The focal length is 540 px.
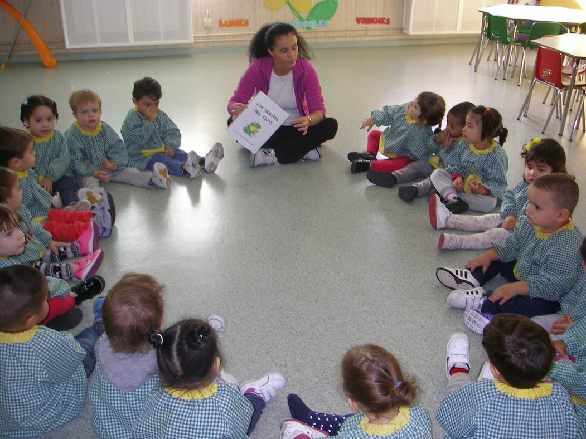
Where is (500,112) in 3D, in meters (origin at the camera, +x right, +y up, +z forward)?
(1.83, 0.95, 4.80)

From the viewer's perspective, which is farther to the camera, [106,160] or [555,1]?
[555,1]

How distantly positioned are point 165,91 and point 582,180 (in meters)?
3.65

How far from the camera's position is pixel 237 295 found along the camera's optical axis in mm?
2389

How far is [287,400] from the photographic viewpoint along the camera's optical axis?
1.83 m

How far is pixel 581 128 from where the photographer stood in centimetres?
452

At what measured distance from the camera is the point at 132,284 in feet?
5.23

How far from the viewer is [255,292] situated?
2414 millimetres

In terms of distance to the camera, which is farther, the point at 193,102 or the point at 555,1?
the point at 555,1

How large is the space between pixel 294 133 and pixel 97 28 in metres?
3.54

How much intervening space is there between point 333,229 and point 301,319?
79cm

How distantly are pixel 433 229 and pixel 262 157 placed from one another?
51.2 inches

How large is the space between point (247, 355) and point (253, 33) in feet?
18.5

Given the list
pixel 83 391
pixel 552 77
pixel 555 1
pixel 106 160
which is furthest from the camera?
pixel 555 1

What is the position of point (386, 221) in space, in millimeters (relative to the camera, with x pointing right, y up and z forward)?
(521, -11, 3014)

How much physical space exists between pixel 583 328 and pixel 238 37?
5966 mm

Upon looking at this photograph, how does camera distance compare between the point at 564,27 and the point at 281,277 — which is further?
the point at 564,27

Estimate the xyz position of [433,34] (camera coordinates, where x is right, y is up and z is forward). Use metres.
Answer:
(1.92, 2.54, 7.42)

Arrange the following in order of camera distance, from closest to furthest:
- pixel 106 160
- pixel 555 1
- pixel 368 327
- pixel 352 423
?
pixel 352 423
pixel 368 327
pixel 106 160
pixel 555 1

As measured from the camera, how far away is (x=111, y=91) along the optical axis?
5.13m

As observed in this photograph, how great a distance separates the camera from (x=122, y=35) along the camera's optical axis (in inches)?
246

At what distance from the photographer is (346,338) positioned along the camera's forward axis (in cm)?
214

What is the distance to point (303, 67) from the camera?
3686 mm
